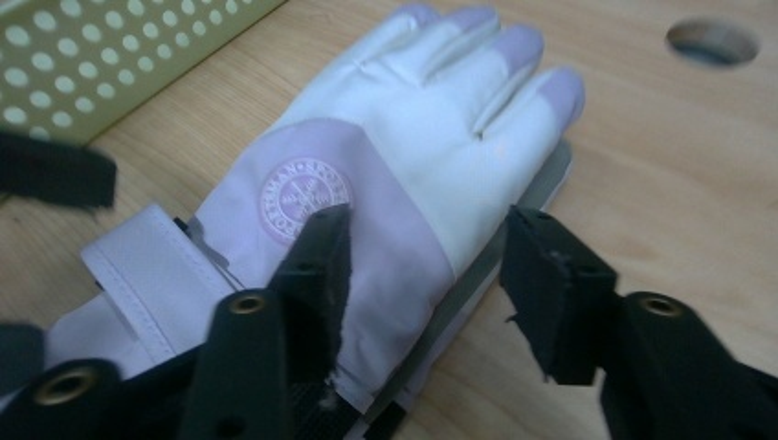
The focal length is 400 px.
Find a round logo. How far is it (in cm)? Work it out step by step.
Location: (303, 187)
Edges: (262, 220), (334, 169)
Span in the image = √((334 − 262)² + (220 − 169)²) = 88 px
Real span ≈ 2.8 cm
Distance = focal length × real span ÷ span in the image = 400 × 2.8 ÷ 88 = 12.7 cm
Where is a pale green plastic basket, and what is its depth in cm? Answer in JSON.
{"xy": [92, 52], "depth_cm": 23.2}
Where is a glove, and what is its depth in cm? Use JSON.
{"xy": [417, 134], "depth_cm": 14.4}
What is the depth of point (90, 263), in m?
0.12
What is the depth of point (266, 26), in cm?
30.9
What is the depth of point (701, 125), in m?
0.22
